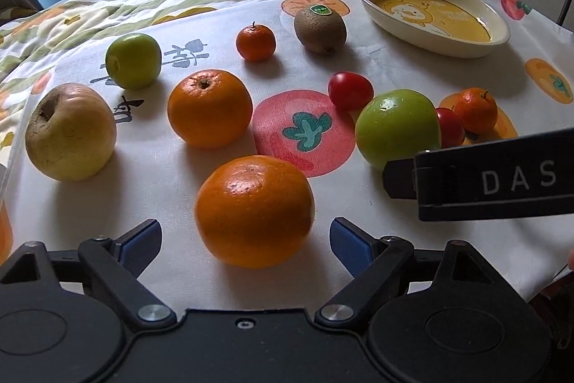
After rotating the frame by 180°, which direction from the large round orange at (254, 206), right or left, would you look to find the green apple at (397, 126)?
left
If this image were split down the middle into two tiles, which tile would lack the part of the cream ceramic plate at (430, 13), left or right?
left
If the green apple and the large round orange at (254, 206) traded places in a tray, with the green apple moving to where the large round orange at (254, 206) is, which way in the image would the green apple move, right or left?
left
